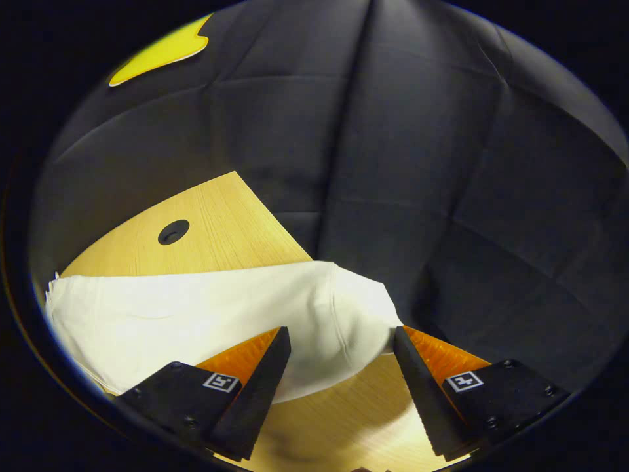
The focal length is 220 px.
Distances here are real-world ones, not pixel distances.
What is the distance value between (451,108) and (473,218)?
0.252 metres

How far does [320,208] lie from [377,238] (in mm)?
163

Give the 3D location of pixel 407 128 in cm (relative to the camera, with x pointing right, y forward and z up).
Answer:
(16.7, 32.0, 23.1)

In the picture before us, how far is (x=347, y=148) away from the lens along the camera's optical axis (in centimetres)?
40.4

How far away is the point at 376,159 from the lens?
384 millimetres

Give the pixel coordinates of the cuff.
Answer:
(356, 314)

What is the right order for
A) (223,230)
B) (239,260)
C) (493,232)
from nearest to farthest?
(239,260) < (223,230) < (493,232)

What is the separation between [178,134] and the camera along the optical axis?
0.253m

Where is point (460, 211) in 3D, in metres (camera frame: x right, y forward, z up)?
(0.290, 0.347, 0.059)

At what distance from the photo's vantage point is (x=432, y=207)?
38.1cm

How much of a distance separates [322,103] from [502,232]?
442 millimetres

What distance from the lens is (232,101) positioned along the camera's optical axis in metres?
0.261

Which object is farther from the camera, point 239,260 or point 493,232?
point 493,232

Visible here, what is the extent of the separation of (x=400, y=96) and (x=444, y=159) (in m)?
0.165

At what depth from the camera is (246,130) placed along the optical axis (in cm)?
32.6

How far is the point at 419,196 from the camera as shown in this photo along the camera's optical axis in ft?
1.260

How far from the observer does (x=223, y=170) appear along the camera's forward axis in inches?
14.54
